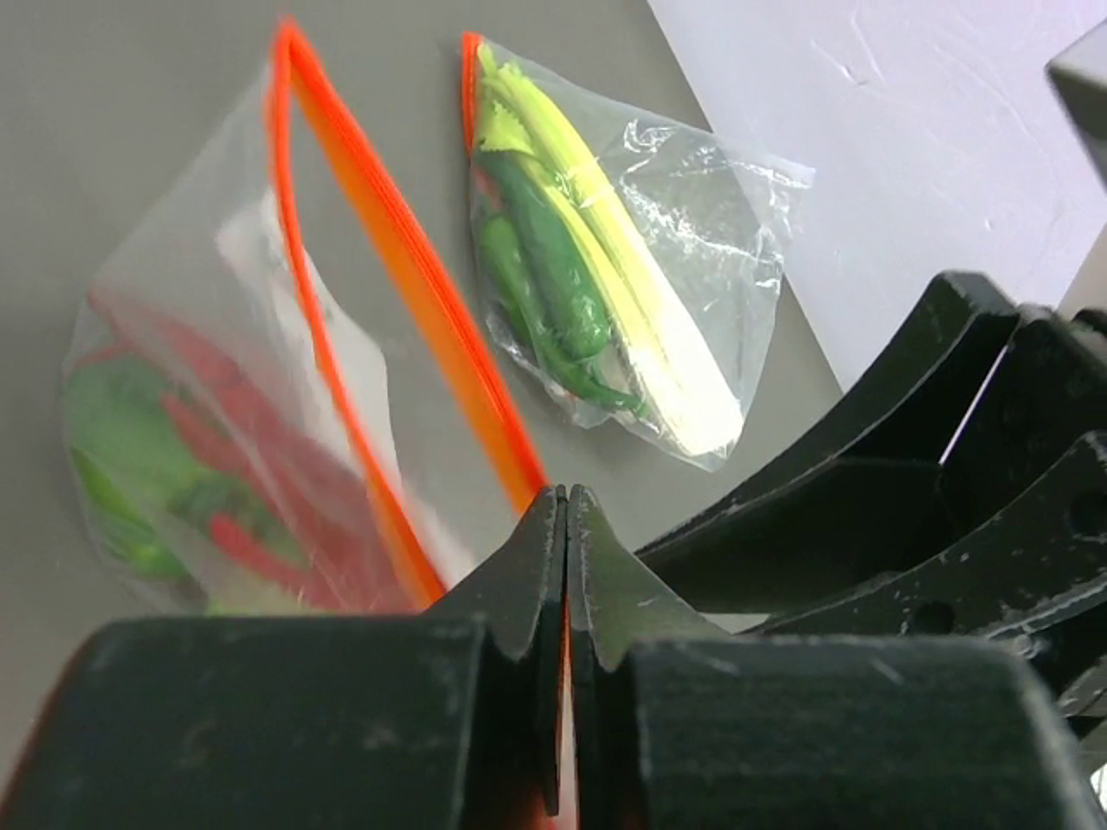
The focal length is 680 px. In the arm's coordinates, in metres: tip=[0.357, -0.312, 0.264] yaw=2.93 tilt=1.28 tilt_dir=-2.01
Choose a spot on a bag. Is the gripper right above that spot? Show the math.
Bag: pixel (632, 234)
Where the gripper would land: (277, 583)
Offset right in the picture ≈ 0.171 m
Offset up in the picture ≈ 0.226 m
Picture right, in the arm's axes = (cos(yaw), sin(yaw)) = (cos(2.93), sin(2.93)) = (-0.978, 0.210)
Picture up, in the arm's axes = (-sin(yaw), cos(yaw)) = (-0.210, -0.978)
Move = offset right × picture right + offset up × picture up = 0.171 × (-0.978, 0.210) + 0.226 × (-0.210, -0.978) = (-0.215, -0.185) m
Target = tip + move = (0.357, -0.312) + (-0.215, -0.185) = (0.142, -0.497) m
Distance to move = √((-0.215)² + (-0.185)²) = 0.284 m
Lined up (within 0.02 m)? 0.284 ≥ 0.02, so no
